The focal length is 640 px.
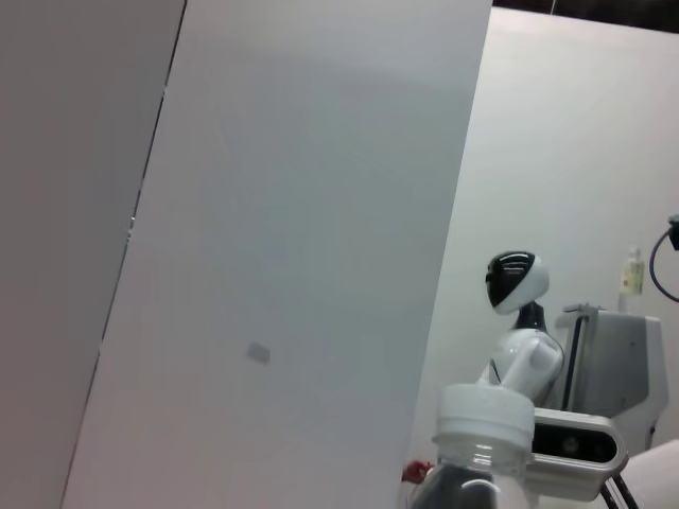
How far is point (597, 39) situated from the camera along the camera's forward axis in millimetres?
3000

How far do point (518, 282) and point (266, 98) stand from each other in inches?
56.64

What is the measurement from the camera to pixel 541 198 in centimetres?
289.9

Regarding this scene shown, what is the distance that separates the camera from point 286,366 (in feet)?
2.643

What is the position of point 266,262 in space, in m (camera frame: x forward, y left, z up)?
(0.822, 0.084, -0.007)

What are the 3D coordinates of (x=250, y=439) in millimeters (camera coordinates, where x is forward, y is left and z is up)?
(796, 100, -224)

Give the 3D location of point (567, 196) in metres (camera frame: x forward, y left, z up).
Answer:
(2.900, -1.046, 0.270)

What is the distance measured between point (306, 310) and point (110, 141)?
0.999ft

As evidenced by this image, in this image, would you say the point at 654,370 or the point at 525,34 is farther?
the point at 525,34

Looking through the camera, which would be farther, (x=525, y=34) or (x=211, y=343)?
(x=525, y=34)

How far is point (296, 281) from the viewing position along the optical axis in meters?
0.817

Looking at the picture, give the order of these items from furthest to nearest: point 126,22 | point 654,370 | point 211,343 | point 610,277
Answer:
point 610,277 → point 654,370 → point 211,343 → point 126,22

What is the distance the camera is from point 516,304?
2.092m

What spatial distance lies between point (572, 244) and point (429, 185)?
2.242 m

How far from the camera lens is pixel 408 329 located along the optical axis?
80.6cm

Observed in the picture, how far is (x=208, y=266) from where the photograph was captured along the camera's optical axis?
2.703 ft

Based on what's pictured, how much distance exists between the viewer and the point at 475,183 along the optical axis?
9.556ft

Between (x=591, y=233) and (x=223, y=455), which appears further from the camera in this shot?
(x=591, y=233)

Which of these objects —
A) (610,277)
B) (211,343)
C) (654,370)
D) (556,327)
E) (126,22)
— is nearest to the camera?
(126,22)

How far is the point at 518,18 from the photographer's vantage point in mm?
3033

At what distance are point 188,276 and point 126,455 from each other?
0.758 ft

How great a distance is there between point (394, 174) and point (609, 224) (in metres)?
2.347

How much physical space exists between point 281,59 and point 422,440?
220.0 centimetres
